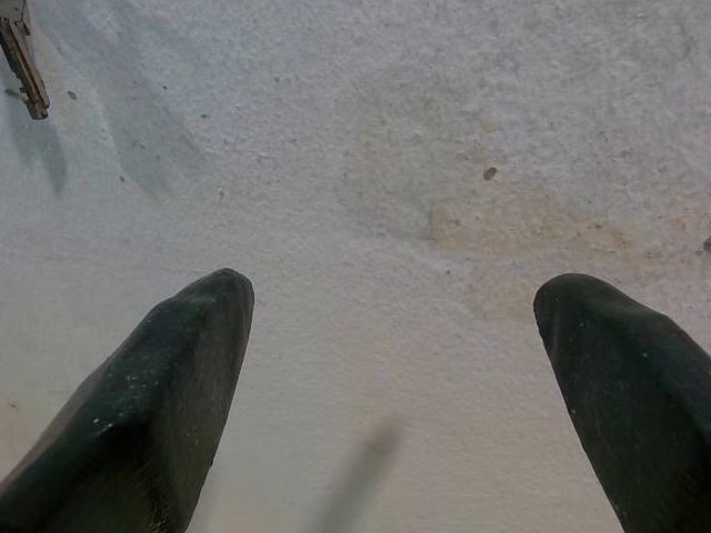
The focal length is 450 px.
Find the key. Give the pixel, then the depth in mm. If something is missing from the image, reply "unknown". -> (x=22, y=67), 147 mm
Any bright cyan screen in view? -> no
Which is closest to the camera between pixel (x=337, y=173) and pixel (x=376, y=63)? Reply in plain English. -> It's pixel (x=376, y=63).
Could you estimate how far pixel (x=334, y=402) is from the camera? [mm] Reply in plain English. -> About 205 mm from the camera.
